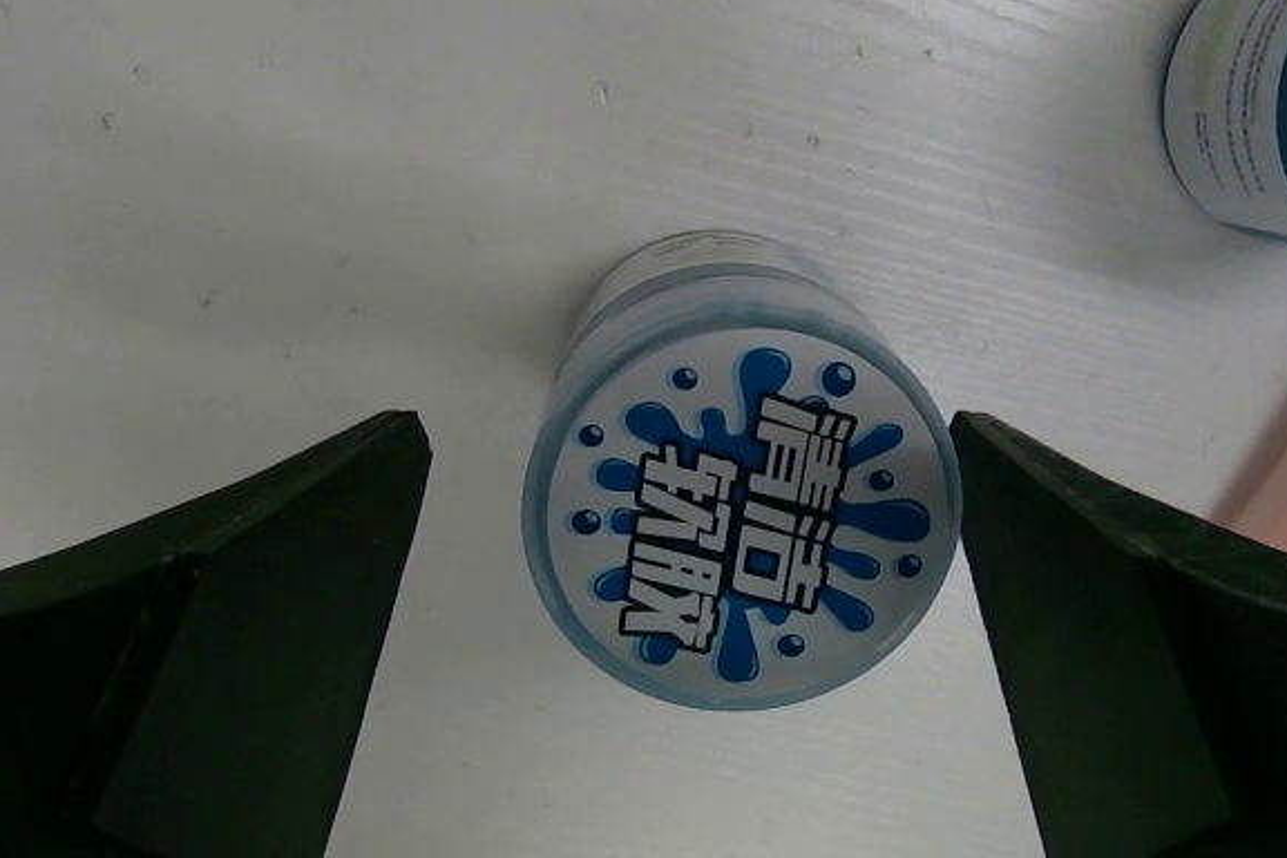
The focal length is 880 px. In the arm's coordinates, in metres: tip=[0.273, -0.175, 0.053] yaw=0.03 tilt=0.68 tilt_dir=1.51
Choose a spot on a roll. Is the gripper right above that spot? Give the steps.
Roll: at (740, 535)
Where the gripper would land: (684, 429)
Error right in the picture ≈ 0.007 m
Error up in the picture ≈ -0.007 m
Picture right, in the arm's axes = (cos(yaw), sin(yaw)) = (cos(0.03), sin(0.03)) = (1.000, 0.030)
Picture up, in the arm's axes = (-sin(yaw), cos(yaw)) = (-0.030, 1.000)
Move = error right · picture right + error up · picture up = 0.007 · (1.000, 0.030) + (-0.007) · (-0.030, 1.000) = (0.007, -0.007) m
Goal = tip + move = (0.273, -0.175) + (0.007, -0.007) = (0.280, -0.182) m
Distance to move = √(0.007² + (-0.007)²) = 0.010 m
Lined up (within 0.02 m)? 0.010 < 0.02, so yes
